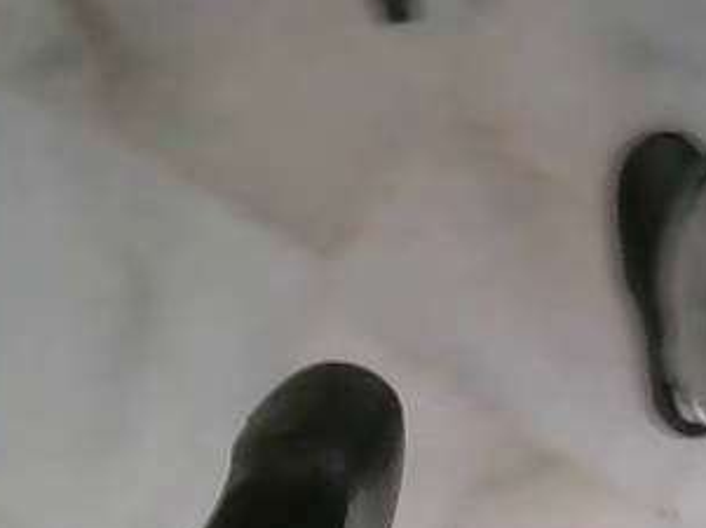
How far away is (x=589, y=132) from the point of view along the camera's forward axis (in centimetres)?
55.5

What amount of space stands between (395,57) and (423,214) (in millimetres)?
93

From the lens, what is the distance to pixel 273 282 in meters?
0.603

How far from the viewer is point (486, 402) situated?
587mm

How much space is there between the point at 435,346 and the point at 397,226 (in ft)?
0.256

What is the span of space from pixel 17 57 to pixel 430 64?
251 mm

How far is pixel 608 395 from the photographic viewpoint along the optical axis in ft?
1.875

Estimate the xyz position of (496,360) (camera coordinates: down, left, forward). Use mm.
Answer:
(61, -90, 583)

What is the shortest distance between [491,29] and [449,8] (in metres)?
0.027

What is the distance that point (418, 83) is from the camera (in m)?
0.567

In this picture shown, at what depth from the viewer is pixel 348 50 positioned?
1.873 feet

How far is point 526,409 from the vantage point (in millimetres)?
583

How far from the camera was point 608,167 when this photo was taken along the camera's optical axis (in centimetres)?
55.6

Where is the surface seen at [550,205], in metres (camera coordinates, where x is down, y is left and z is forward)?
(-0.035, -0.120, 0.565)

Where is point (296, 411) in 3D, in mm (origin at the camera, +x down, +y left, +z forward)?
(14, 5, 91)

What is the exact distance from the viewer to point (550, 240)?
56.8cm
